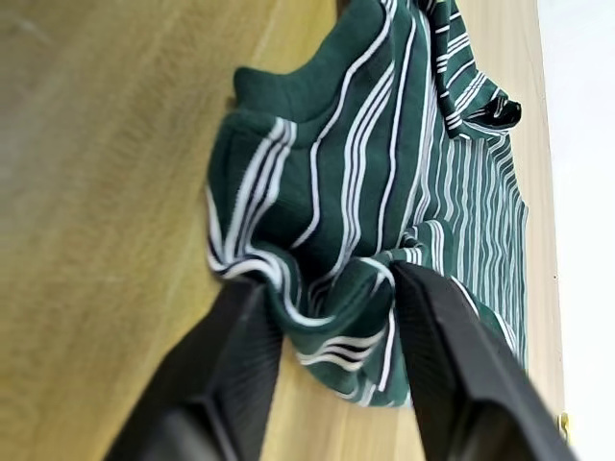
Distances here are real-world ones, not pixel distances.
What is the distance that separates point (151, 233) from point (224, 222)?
0.067 feet

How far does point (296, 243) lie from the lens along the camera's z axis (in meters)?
0.098

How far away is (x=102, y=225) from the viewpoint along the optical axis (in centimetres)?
7.8

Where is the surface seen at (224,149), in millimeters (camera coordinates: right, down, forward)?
(-26, -29, 88)

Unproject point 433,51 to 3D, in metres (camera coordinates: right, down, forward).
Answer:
(0.076, -0.122, 0.182)

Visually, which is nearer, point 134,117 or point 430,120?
point 134,117

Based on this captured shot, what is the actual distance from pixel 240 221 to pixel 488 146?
0.868ft

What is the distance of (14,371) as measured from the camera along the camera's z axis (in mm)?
66

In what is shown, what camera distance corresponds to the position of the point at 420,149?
16.3cm

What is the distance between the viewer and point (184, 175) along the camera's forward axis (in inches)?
3.46

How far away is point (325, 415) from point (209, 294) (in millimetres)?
83

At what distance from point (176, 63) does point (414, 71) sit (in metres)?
0.127

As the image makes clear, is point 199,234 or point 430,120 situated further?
point 430,120

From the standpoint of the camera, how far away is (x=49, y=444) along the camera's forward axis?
0.226ft

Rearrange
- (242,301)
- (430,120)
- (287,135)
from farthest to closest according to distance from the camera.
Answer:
(430,120) → (287,135) → (242,301)

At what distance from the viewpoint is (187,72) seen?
0.090m

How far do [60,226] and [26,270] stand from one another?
1.2cm

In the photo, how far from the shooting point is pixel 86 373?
75 mm

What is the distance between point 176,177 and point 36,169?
0.103 ft

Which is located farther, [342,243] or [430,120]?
[430,120]

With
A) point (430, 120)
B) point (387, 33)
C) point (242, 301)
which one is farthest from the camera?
point (430, 120)

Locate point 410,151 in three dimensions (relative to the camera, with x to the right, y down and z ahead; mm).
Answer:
(53, -51, 155)

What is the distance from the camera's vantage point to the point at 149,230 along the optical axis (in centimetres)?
8.3
